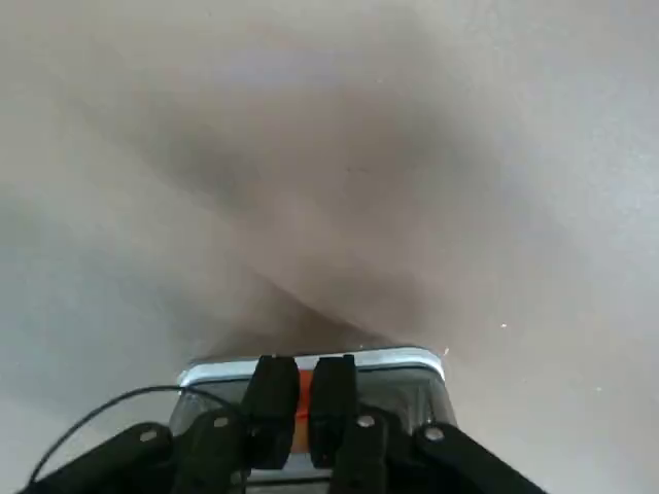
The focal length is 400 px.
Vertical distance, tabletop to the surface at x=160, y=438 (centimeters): 7.9
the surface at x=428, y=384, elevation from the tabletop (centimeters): 1.9
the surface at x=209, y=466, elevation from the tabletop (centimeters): 8.8
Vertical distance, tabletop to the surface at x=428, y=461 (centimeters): 8.3
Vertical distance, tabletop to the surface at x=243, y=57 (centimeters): 0.0
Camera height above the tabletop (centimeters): 13.4
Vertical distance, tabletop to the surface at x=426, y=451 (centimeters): 8.2
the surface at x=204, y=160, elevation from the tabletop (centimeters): 0.0
